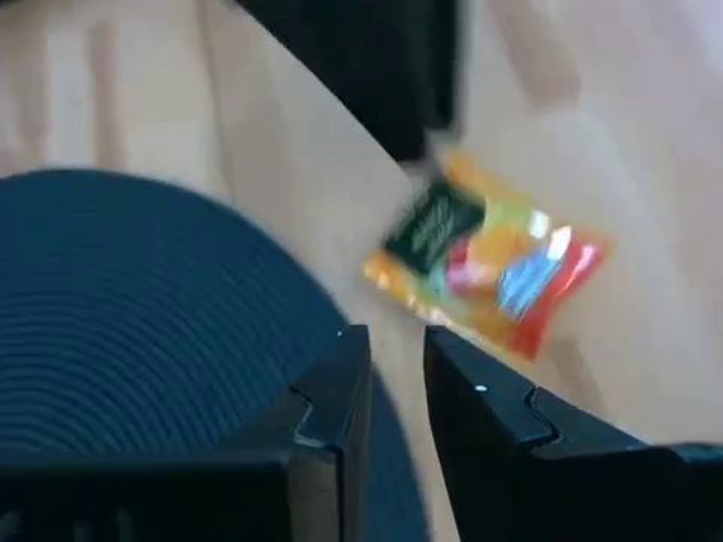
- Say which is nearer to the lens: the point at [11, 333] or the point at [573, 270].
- the point at [573, 270]
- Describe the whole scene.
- The view looks down at a pale wooden surface with a large dark blue, round mat on the left. A shiny, mostly orange packet with a dark green patch is to the right of the mat, and a dark object reaches down to it from the top. Two black gripper jaws come in from the bottom, and the image is a little blurry.
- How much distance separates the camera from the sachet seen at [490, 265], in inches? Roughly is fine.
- 8 in
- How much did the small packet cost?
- Can't tell from the photo.
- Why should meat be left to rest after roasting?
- Resting helps the meat keep its juices when it is sliced.
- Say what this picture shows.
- A colourful, shiny packet is next to a dark round ridged mat on a light wooden surface, with black gripper jaws in the foreground.
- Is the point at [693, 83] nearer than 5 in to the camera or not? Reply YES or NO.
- NO
